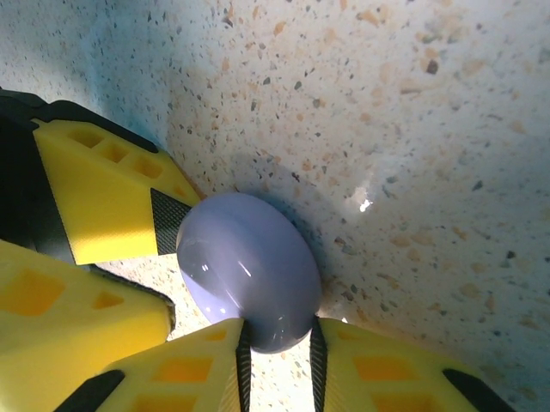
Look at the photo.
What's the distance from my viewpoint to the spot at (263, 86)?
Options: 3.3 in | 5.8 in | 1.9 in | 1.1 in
3.3 in
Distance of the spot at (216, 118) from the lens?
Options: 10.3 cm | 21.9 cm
10.3 cm
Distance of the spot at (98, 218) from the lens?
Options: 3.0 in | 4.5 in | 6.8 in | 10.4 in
4.5 in
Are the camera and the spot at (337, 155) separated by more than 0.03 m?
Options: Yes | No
Yes
